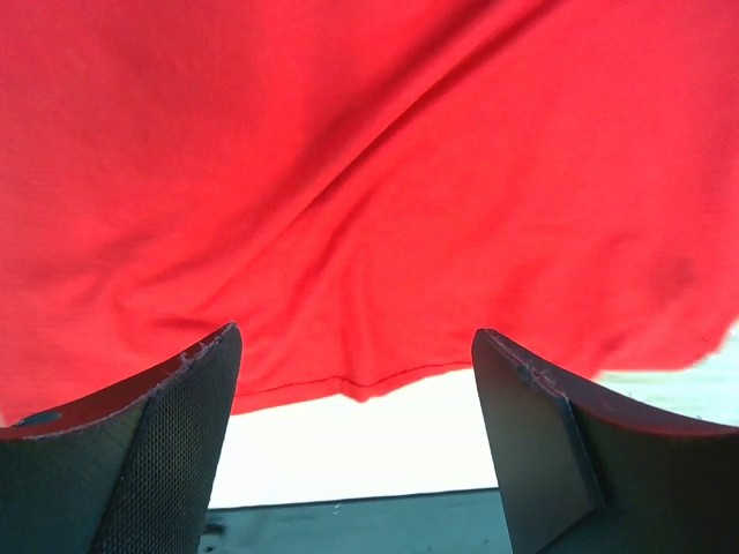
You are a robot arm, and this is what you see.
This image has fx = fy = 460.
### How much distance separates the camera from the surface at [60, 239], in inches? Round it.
about 9 in

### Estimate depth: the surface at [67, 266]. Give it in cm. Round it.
about 24 cm

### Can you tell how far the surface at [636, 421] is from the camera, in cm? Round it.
about 7 cm

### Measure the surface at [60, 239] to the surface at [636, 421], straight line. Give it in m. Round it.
about 0.27 m

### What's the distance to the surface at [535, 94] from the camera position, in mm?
about 270 mm

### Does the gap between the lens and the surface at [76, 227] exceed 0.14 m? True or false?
true

